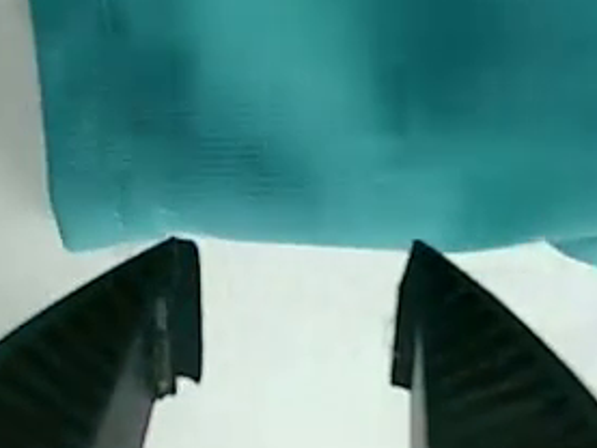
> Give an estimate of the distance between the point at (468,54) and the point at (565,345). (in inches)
I get 2.2 in.
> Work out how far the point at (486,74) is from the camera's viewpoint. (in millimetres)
It's about 137 mm away.
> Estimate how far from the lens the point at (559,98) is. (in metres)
I'd estimate 0.138 m.
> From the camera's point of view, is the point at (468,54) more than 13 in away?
no
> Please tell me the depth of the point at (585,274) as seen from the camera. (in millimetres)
It's 158 mm away.
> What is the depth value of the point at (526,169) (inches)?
Its depth is about 5.6 in.
